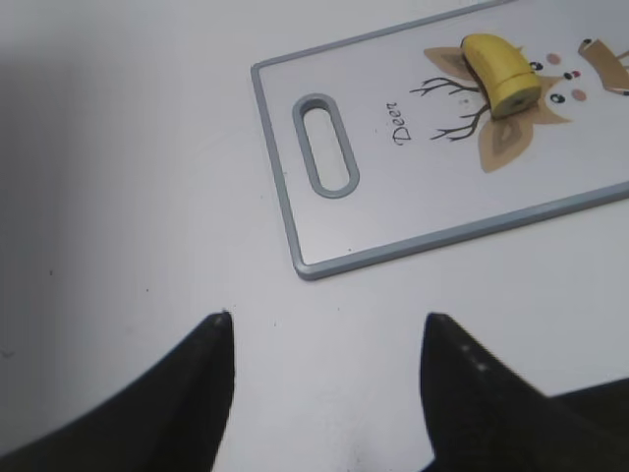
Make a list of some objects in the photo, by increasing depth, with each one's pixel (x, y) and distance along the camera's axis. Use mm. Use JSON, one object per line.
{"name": "white cutting board", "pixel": [414, 193], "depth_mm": 361}
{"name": "yellow toy banana", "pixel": [511, 86], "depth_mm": 366}

